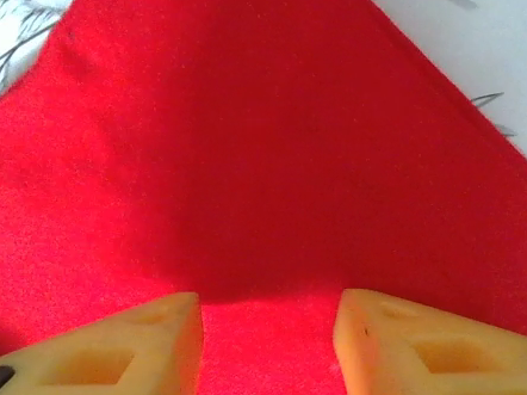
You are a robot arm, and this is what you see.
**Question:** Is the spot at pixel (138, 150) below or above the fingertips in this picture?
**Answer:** above

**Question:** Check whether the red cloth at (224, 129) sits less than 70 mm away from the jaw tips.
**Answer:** yes

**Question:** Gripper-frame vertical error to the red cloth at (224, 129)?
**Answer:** up by 33 mm

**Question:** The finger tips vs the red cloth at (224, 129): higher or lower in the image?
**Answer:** lower

